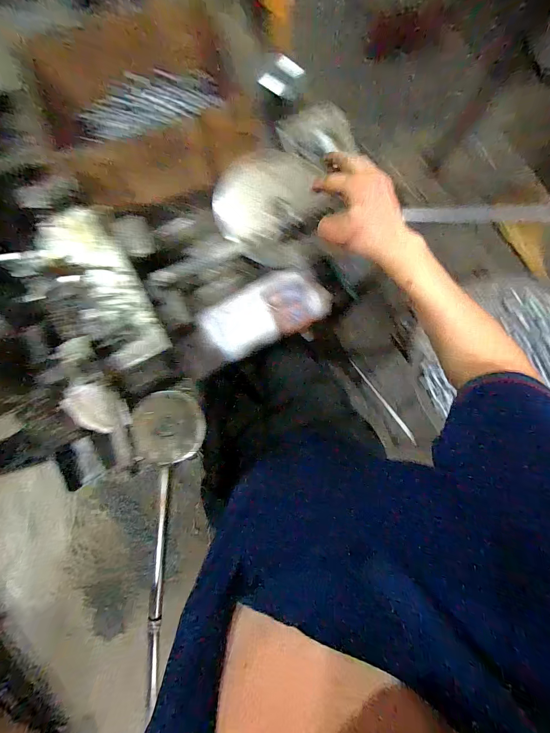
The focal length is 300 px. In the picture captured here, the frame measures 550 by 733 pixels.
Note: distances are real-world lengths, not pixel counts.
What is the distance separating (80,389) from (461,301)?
62.2 centimetres

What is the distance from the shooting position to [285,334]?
2.006 feet

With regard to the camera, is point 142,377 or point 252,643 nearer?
point 252,643

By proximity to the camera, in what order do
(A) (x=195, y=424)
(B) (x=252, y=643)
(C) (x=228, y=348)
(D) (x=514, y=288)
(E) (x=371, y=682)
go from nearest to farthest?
(E) (x=371, y=682) < (B) (x=252, y=643) < (A) (x=195, y=424) < (C) (x=228, y=348) < (D) (x=514, y=288)

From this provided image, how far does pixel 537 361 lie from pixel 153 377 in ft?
2.536

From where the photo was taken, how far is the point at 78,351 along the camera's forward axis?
367mm

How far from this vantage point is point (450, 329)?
325 mm

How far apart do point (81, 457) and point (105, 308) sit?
16.05 inches

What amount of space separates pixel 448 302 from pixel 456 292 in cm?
1.7

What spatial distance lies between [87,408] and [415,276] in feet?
1.996

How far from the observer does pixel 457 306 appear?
326 mm

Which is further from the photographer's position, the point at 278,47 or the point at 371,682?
the point at 278,47

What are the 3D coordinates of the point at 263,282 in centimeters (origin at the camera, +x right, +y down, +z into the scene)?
(-2.1, -15.8, 56.4)

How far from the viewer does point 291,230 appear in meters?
0.475

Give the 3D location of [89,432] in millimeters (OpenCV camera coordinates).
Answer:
(-386, 137, 624)

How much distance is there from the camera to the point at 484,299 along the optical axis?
684 mm

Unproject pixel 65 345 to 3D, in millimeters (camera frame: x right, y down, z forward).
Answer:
(-254, -25, 364)

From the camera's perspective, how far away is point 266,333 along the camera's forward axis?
60.2 centimetres

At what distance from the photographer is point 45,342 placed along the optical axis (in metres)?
0.466

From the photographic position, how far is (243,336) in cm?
59.9

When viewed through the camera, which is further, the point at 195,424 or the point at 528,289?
the point at 528,289

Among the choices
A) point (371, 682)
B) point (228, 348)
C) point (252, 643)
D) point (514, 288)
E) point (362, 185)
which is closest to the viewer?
point (371, 682)

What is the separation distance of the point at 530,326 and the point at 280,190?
0.600 metres
